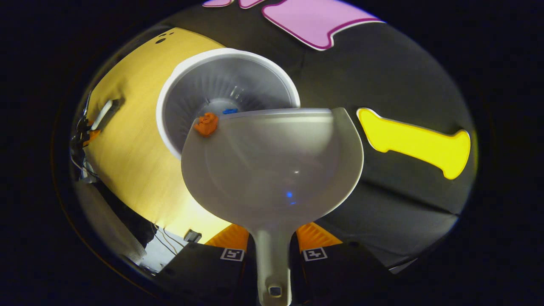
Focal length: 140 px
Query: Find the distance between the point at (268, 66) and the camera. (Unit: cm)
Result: 18.4 centimetres
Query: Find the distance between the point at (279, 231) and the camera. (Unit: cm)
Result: 9.8 centimetres
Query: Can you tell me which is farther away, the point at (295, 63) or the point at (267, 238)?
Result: the point at (295, 63)
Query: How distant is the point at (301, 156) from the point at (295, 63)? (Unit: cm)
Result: 20.9 centimetres
